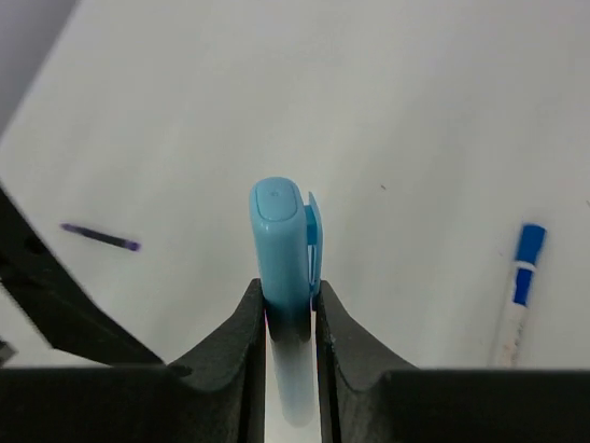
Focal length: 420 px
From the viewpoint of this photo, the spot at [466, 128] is 38 cm away.
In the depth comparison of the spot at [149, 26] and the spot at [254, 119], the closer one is the spot at [254, 119].
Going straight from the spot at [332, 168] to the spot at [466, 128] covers 13 cm.
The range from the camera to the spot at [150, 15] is 57 cm.
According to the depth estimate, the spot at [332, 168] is 41 cm from the camera.
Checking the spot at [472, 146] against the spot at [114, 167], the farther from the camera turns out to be the spot at [114, 167].
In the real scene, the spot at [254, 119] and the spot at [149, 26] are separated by 24 cm, point to point.
